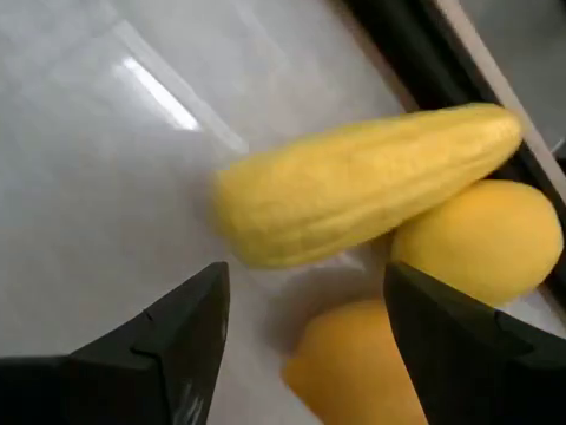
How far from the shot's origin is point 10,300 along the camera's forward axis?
14.9 centimetres

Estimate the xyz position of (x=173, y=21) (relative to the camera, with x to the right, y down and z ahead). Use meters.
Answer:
(-0.045, -0.079, 0.156)

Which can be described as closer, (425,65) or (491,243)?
(491,243)

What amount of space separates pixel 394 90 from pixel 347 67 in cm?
2.7

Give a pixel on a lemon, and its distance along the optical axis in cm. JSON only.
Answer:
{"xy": [480, 241], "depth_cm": 15.0}

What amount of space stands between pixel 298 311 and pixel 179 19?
140 mm

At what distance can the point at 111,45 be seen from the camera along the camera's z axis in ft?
0.493

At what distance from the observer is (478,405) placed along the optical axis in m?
0.067

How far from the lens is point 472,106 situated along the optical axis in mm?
150

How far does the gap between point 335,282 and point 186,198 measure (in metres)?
0.082

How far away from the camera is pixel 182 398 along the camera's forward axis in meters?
0.067

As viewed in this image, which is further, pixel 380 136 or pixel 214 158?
pixel 214 158

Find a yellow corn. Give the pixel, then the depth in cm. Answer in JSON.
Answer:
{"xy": [363, 183], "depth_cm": 12.4}

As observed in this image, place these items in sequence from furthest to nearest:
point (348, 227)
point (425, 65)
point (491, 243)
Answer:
point (425, 65)
point (491, 243)
point (348, 227)

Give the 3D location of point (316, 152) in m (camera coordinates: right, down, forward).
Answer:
(0.011, -0.019, 0.125)

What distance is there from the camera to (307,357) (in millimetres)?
155

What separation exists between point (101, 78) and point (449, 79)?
0.152 m

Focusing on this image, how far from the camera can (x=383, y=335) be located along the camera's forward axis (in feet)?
0.480

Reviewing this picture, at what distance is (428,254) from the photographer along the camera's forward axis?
0.155 metres
